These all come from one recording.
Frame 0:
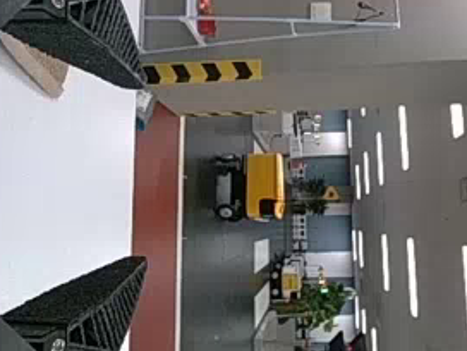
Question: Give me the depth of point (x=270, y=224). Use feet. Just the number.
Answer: 29.2

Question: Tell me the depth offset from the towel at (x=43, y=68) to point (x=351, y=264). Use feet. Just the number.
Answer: 39.0

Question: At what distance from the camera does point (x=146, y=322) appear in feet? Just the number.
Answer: 8.4

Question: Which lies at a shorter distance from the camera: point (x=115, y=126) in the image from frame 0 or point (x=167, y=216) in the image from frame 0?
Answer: point (x=115, y=126) in the image from frame 0

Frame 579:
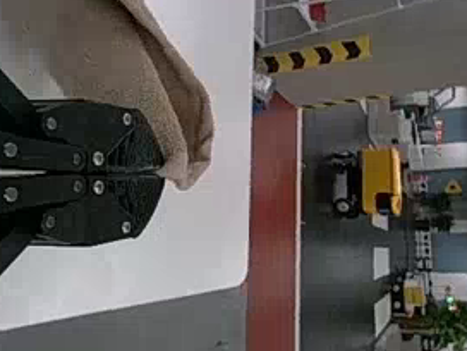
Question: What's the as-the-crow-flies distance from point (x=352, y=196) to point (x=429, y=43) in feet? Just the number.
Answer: 7.5

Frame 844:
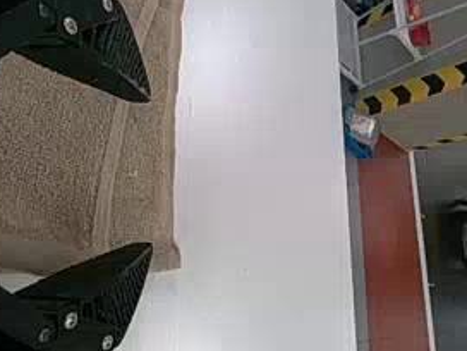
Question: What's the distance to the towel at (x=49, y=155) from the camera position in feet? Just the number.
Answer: 0.7

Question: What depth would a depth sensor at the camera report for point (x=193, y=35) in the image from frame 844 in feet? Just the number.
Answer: 1.0

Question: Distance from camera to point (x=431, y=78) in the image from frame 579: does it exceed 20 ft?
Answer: No.

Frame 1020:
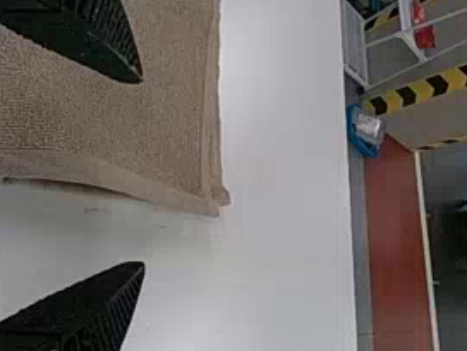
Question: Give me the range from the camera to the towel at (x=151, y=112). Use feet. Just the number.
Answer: 1.0

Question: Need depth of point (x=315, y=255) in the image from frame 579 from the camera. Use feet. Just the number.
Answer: 11.7

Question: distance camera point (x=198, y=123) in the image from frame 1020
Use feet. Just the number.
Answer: 1.1

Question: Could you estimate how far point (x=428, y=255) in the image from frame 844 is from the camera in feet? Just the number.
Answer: 8.8

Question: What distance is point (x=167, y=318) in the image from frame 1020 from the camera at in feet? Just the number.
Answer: 0.9

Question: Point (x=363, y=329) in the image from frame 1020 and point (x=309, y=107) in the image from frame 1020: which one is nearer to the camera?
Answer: point (x=309, y=107) in the image from frame 1020

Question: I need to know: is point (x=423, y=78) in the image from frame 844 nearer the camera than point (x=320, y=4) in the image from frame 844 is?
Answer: No.

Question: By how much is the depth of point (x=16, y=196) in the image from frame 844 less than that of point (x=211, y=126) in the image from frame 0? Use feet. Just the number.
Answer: 13.4

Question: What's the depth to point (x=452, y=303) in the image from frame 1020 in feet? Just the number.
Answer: 9.2

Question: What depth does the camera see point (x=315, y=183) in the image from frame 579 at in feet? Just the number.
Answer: 12.2

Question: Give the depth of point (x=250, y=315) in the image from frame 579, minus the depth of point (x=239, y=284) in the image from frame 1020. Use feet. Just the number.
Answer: 6.8

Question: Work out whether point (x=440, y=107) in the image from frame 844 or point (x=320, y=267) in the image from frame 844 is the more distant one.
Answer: point (x=440, y=107) in the image from frame 844

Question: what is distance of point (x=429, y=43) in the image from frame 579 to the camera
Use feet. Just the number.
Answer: 6.8

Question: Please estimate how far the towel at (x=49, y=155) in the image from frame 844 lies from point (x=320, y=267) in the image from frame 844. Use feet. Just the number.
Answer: 0.8

